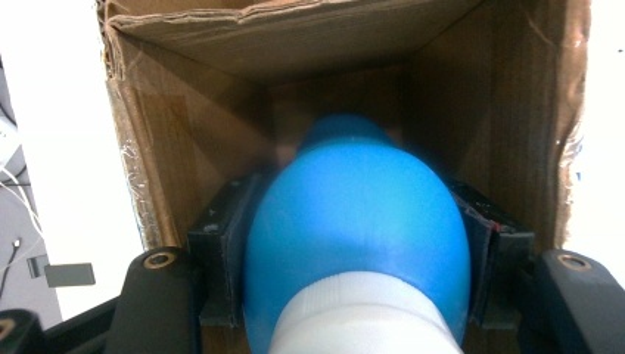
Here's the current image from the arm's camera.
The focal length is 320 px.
[request] Of the spot at (77, 160) and the open cardboard box at (183, 148), which lies nearer to the camera?
[reply] the open cardboard box at (183, 148)
[request] What's the distance between the blue bottle at (357, 238) and the open cardboard box at (183, 148)?
[reply] 7 cm
[request] Of the spot at (118, 65) and the spot at (36, 161), which sits deeper in the scene?
[reply] the spot at (36, 161)
[request] I need the actual distance from the spot at (585, 61) to the spot at (525, 252), not the on-screen one.
[reply] 4 cm
[request] camera to the blue bottle at (357, 238) distance pls
[reply] 7 cm
[request] Estimate how far the spot at (77, 160) lies from the spot at (569, 112) in the physical scene.
[reply] 32 cm
